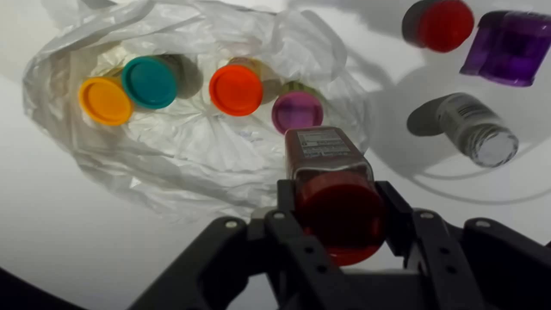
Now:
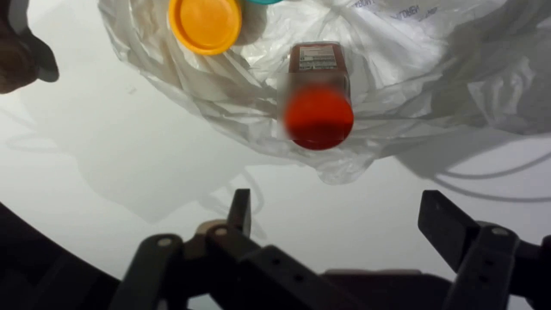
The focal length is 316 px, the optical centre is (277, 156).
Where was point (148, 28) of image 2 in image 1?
[58, 92]
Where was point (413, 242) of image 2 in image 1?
hidden
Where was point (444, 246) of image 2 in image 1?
on the gripper
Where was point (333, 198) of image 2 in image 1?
[181, 226]
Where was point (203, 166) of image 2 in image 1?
[81, 175]
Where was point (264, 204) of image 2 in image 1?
[126, 216]
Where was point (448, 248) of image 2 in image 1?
on the gripper
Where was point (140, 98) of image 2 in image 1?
hidden
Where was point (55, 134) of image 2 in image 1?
out of view
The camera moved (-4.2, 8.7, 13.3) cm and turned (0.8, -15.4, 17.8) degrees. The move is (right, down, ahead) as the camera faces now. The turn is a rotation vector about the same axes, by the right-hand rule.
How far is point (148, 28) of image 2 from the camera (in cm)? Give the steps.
Match in image 1: (58, 92)
Lens distortion: small
With the camera's turn undone = (58, 92) rotated by (-0.8, 15.4, -17.8) degrees = (159, 153)
Disparity in y = 153 - 28 = 125 px
Pixels from centre = 153 - 156 = -3 px
Depth = (focal length * move down - pixels from centre * move ahead) / disparity = (316 * 8.7 - (-3) * 13.3) / 125 = (2749.2 - (-39.9)) / 125 = 2789.1 / 125 = 22.3 cm
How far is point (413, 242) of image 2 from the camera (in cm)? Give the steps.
Match in image 1: hidden, so can't triangulate
Estimated depth ≈ 42.1 cm
